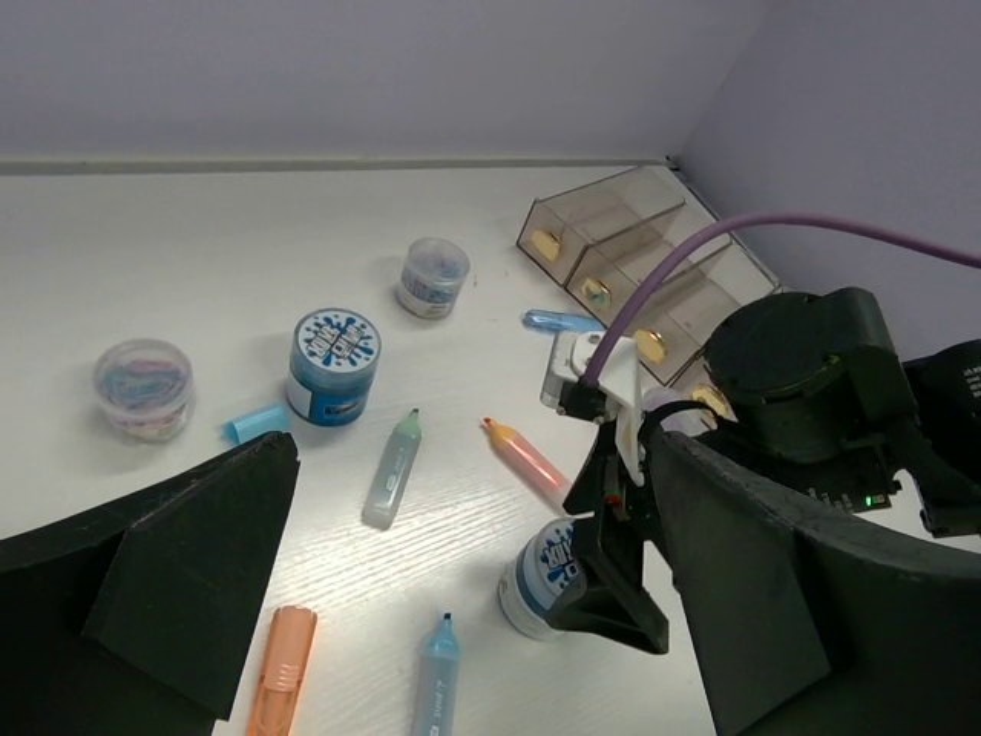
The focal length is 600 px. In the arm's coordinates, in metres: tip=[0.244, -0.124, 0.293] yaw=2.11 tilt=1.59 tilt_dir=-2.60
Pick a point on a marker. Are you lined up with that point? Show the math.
Marker: at (393, 471)
Going straight down, the gripper lands at: (337, 697)
Offset right in the image ≈ 0.016 m
Offset up in the image ≈ 0.153 m
Image right, in the arm's axes = (cos(yaw), sin(yaw)) = (cos(2.11), sin(2.11)) = (-0.513, 0.858)
Image up, in the arm's axes = (-sin(yaw), cos(yaw)) = (-0.858, -0.513)
Move = offset right × image right + offset up × image up = 0.016 × (-0.513, 0.858) + 0.153 × (-0.858, -0.513) = (-0.139, -0.065) m
Goal = tip + move = (0.244, -0.124) + (-0.139, -0.065) = (0.105, -0.189) m
Length of the move = √((-0.139)² + (-0.065)²) = 0.153 m
Lined up (within 0.02 m)? 0.153 ≥ 0.02, so no
